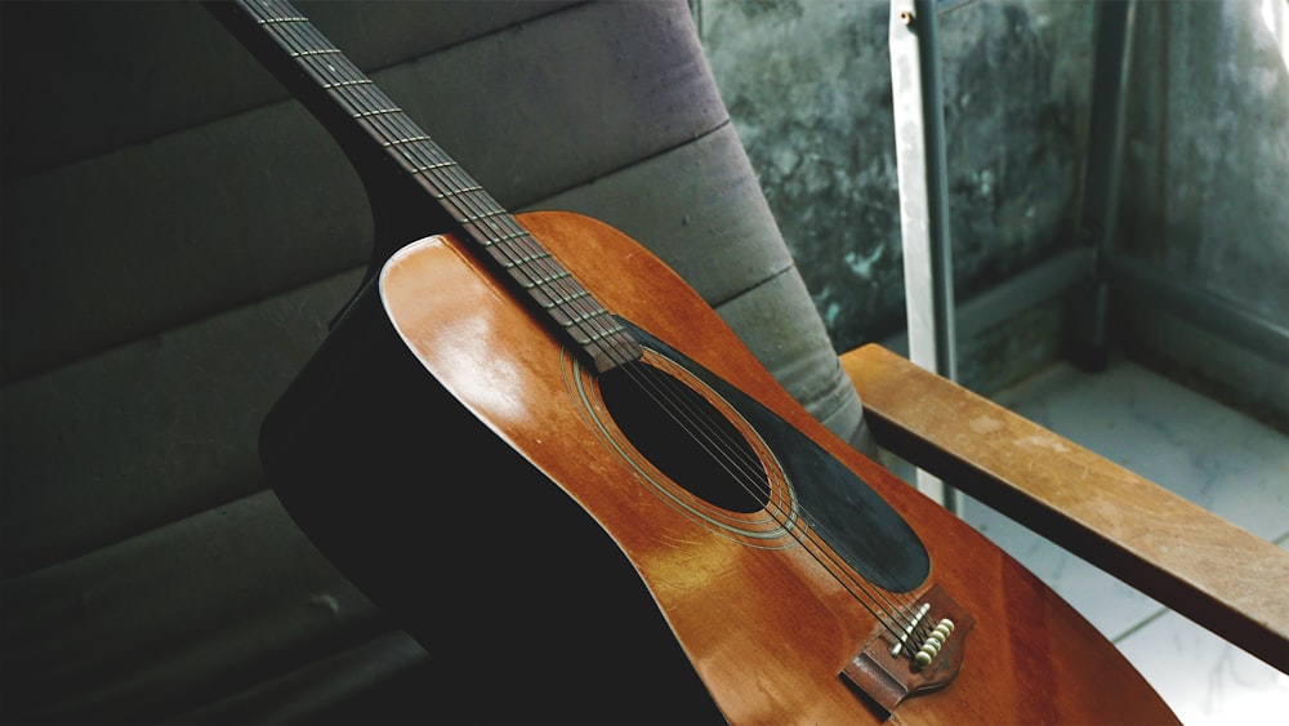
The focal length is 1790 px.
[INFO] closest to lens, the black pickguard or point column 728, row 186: the black pickguard
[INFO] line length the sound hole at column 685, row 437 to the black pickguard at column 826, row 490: 8.1 cm
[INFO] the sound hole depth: 85.3 cm
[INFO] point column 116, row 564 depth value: 93.9 cm
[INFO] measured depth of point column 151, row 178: 93.7 cm
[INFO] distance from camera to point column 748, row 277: 105.3 cm
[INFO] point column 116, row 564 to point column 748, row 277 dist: 39.0 cm
